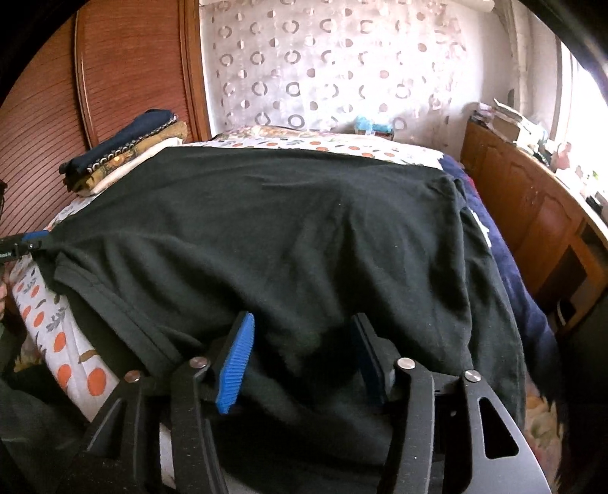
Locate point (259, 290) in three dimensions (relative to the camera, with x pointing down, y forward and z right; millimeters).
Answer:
(17, 128, -23)

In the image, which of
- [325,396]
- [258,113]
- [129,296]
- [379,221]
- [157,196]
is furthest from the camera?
[258,113]

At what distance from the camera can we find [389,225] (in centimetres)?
15.5

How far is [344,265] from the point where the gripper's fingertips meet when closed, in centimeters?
4.2

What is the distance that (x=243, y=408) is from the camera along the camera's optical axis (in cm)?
8.8

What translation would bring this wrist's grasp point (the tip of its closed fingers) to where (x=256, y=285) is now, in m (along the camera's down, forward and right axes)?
(-0.022, 0.001, -0.026)

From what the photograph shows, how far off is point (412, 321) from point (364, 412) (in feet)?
0.165

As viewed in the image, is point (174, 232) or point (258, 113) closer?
point (174, 232)

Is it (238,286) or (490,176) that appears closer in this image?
(238,286)

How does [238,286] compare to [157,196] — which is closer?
[238,286]

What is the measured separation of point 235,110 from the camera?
184.2cm

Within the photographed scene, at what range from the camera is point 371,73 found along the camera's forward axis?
54.86 inches

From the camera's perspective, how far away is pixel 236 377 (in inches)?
3.05

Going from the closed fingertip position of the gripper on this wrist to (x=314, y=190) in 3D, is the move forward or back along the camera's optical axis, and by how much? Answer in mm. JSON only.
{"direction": "forward", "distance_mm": 60}

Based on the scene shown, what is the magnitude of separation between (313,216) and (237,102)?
2.236 metres

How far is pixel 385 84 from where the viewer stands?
4.714 feet

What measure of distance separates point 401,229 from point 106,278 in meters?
0.219

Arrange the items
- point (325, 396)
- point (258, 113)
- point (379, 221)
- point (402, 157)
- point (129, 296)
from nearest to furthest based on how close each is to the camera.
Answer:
point (325, 396) < point (129, 296) < point (379, 221) < point (402, 157) < point (258, 113)

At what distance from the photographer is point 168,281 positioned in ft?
0.436

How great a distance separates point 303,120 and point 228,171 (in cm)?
195.0

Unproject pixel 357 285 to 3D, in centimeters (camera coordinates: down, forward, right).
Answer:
(1.4, 12.8, 3.1)

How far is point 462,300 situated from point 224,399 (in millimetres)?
131

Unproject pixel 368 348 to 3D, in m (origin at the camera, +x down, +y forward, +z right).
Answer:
(0.033, 0.082, 0.025)

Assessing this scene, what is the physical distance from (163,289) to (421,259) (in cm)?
16.6

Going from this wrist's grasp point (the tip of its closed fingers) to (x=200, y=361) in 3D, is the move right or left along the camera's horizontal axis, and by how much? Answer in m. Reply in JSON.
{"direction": "left", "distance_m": 0.036}

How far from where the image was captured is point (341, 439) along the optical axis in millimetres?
79

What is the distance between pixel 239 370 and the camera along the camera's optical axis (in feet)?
0.265
